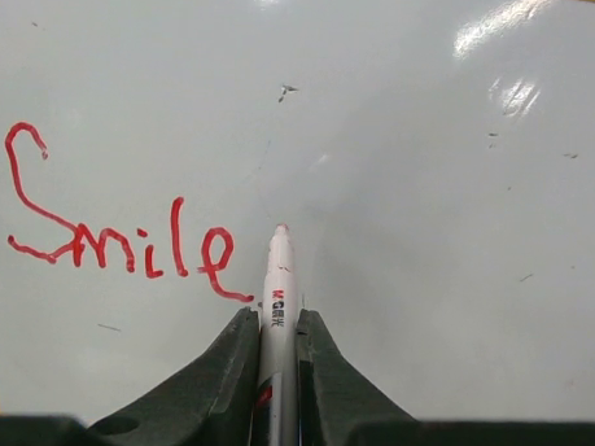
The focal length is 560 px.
depth from camera for the white marker at <279, 269>
(Unit: cm)
Answer:
The camera is 16.4cm from the white marker at <279, 269>.
Find the depth of the spot at pixel <358, 31>. (Unit: cm)
Answer:
Depth: 18.2cm.
What's the camera depth reading for the spot at pixel <328, 127> in cm?
Answer:
It's about 19.6cm away.
